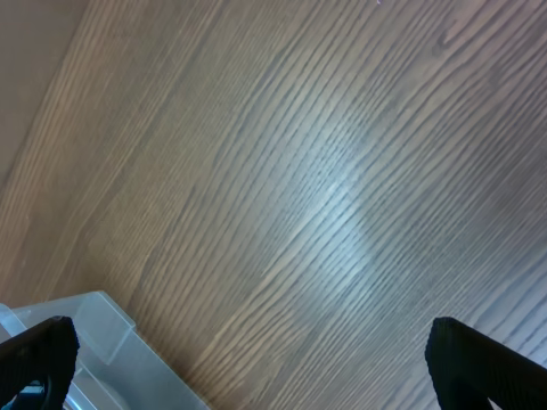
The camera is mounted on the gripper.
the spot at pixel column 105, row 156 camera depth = 44.2 centimetres
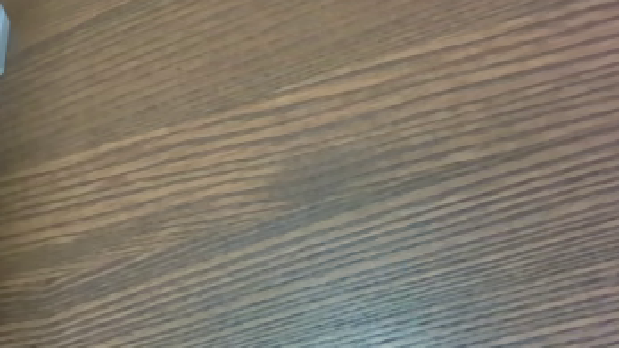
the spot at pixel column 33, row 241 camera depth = 25.6 centimetres
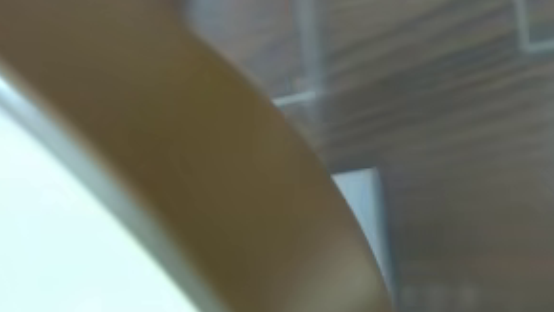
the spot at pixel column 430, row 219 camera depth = 28.2 centimetres
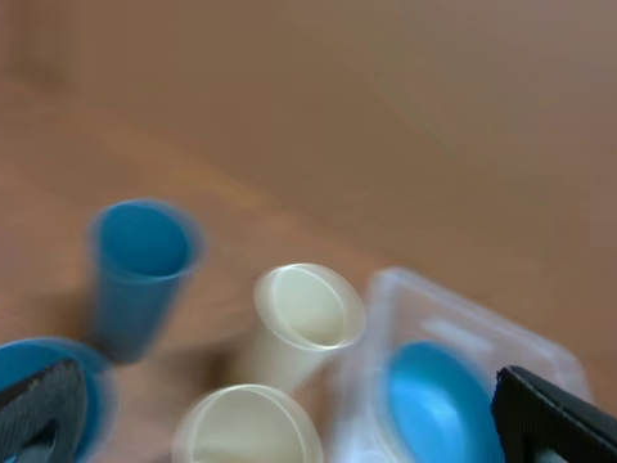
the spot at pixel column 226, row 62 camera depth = 62.3 centimetres
